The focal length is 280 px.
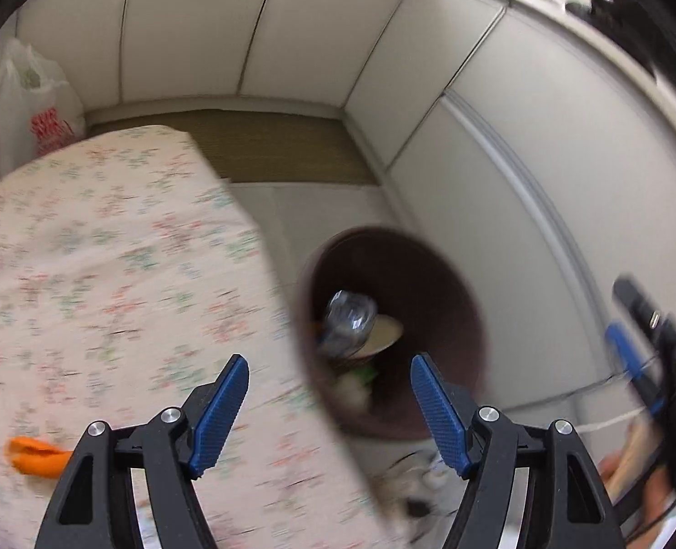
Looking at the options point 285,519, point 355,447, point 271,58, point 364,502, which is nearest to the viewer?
point 285,519

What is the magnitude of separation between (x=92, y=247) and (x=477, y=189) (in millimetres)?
679

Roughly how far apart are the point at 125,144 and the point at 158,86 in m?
0.53

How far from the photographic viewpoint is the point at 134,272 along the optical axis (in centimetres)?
23.2

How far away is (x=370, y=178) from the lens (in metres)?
0.90

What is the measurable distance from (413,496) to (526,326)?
1.397 feet

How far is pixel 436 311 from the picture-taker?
15.77 inches

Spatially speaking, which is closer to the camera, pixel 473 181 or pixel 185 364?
pixel 185 364

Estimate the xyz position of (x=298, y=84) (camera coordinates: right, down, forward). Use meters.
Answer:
(-0.130, -0.656, 0.795)

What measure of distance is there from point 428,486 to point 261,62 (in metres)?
1.23

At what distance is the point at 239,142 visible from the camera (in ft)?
2.49

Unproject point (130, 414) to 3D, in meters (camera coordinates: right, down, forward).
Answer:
(-0.180, 0.119, 0.170)

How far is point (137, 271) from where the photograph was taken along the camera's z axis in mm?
233

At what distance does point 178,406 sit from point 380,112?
896 millimetres

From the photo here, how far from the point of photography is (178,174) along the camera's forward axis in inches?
12.20

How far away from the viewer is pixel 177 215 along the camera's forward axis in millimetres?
281

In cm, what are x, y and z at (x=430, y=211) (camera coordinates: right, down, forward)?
(23.7, -16.3, 67.7)

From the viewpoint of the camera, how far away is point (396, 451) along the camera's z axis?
0.49 meters

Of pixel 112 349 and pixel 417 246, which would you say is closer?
pixel 112 349

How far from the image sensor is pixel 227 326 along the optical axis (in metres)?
0.25

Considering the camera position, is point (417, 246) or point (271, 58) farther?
point (271, 58)

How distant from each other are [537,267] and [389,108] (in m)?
0.61

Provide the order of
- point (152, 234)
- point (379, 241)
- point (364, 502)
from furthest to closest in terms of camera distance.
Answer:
point (379, 241) → point (152, 234) → point (364, 502)
